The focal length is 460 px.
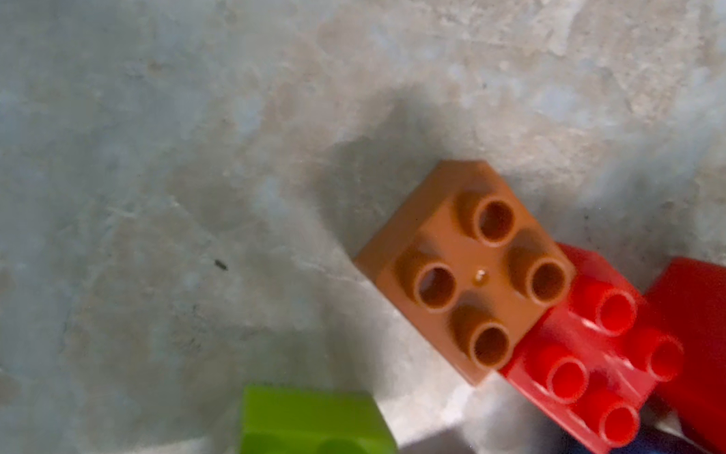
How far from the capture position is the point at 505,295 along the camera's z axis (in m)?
0.098

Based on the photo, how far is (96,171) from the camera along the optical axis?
0.306ft

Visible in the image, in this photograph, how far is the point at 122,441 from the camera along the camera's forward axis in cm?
10.2

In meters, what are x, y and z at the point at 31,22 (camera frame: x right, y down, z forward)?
(-0.067, -0.039, 0.087)

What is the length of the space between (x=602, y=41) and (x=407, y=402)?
0.097m

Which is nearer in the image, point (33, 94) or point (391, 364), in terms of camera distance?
point (33, 94)

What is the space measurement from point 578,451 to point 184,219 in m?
0.114

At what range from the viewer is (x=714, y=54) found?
12.5 centimetres

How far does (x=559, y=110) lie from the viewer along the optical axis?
0.384ft

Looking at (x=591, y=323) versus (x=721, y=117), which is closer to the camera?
(x=591, y=323)

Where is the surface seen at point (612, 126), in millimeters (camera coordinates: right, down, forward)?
(62, -24, 121)

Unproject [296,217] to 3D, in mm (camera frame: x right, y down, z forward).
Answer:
(-16, -2, 105)

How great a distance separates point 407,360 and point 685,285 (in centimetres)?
7.0

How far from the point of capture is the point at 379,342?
0.372 ft

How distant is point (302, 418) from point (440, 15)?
89 millimetres

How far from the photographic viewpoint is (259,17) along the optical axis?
9.7 centimetres

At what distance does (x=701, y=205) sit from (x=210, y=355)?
132 millimetres

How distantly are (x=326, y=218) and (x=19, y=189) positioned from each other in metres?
0.065

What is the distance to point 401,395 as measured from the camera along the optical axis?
117mm

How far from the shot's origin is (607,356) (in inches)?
4.14

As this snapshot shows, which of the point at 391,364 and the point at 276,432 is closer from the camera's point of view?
the point at 276,432
